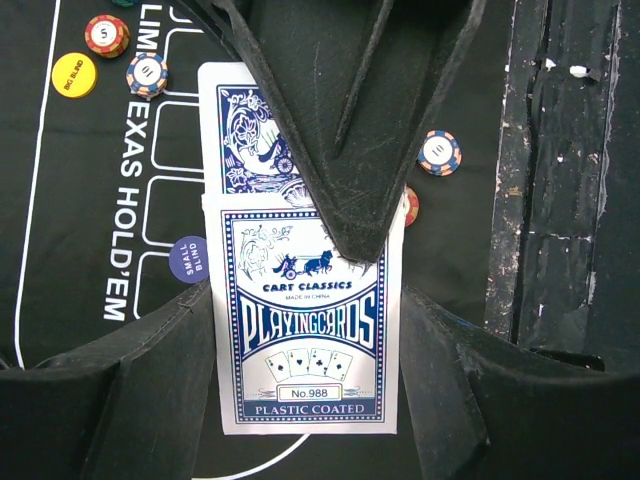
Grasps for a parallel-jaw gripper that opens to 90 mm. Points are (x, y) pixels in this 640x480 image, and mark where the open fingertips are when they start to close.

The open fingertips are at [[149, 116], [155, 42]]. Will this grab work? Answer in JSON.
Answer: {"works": true}

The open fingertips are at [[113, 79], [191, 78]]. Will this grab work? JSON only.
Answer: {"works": true}

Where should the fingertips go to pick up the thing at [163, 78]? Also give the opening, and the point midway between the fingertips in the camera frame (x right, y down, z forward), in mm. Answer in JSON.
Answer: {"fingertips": [[129, 101], [174, 57]], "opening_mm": 65, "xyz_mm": [-167, -170, 404]}

